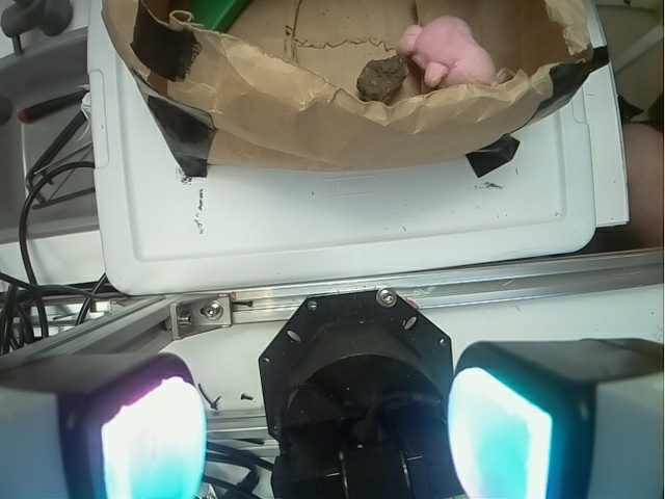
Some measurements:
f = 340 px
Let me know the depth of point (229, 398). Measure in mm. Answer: 278
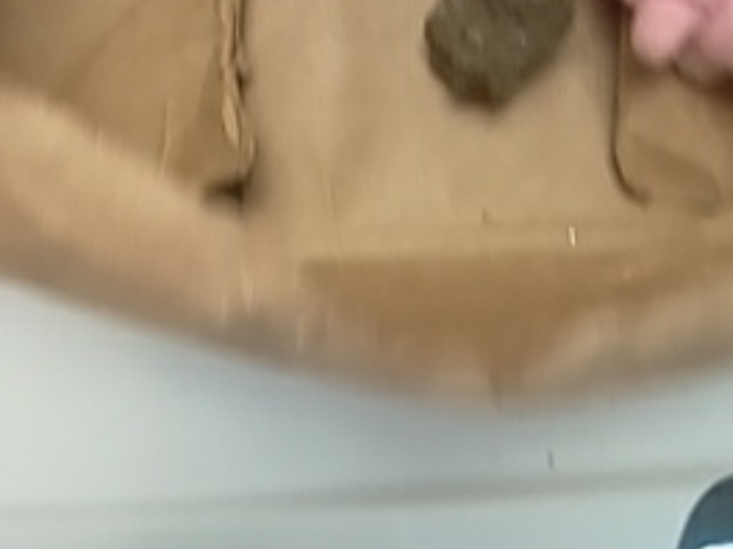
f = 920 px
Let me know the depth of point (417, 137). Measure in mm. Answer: 259
